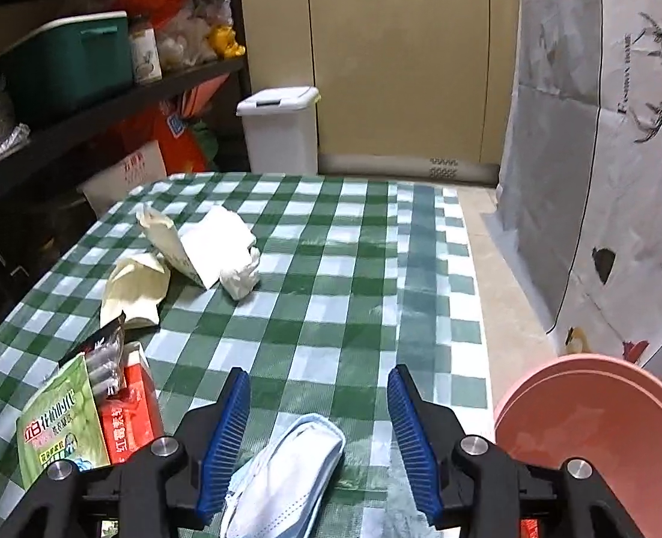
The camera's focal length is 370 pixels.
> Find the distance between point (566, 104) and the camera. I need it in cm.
Approximately 55.3 cm.
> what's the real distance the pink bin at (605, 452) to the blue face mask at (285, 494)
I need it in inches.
Roughly 14.5 in.
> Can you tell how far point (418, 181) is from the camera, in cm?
I'd estimate 124.1 cm.
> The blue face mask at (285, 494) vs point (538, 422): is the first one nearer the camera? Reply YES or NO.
YES
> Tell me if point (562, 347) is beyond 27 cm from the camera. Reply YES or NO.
YES
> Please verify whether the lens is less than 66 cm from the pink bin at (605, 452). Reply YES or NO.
YES
